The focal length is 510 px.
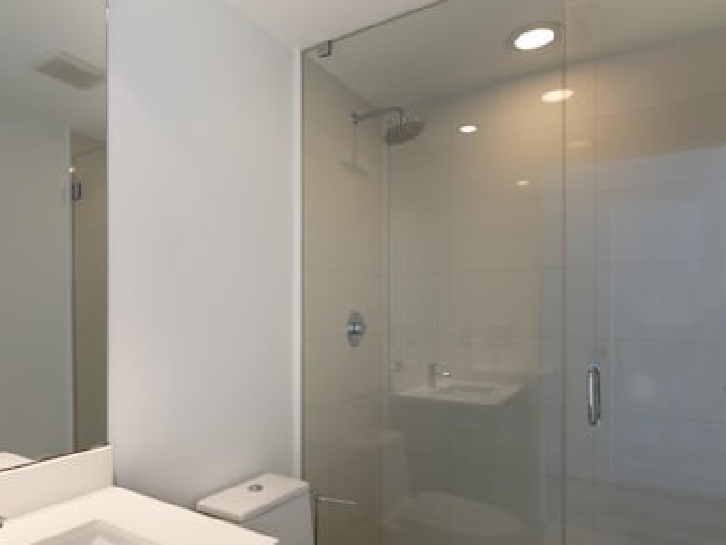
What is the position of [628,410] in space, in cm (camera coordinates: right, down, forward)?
(104, 56, 215)

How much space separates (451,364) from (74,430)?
1544 mm

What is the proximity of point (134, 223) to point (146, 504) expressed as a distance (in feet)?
2.42

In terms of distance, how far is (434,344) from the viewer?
2298 millimetres

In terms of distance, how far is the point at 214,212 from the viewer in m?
1.64

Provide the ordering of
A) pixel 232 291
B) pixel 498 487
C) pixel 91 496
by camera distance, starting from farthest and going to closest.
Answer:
pixel 498 487 > pixel 232 291 > pixel 91 496

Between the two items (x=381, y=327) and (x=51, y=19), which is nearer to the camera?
(x=51, y=19)

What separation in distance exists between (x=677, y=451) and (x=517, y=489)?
60cm

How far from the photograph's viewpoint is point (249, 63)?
185 centimetres

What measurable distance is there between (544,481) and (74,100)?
7.03ft

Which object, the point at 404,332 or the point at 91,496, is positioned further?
the point at 404,332

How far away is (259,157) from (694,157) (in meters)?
1.63

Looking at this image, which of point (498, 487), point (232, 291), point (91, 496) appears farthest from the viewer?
point (498, 487)

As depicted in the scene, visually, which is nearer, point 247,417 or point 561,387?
point 247,417

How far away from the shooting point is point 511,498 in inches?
84.8

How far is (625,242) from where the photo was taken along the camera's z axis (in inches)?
86.6

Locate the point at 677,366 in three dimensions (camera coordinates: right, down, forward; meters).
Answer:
(1.19, 0.37, 2.12)

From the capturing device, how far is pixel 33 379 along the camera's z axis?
115 cm

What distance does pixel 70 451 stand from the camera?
1.16m

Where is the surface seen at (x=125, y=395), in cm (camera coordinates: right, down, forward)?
(-65, 34, 130)

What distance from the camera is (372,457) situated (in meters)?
2.25

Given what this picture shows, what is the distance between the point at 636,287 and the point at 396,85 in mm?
1249

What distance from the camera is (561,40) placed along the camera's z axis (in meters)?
1.97
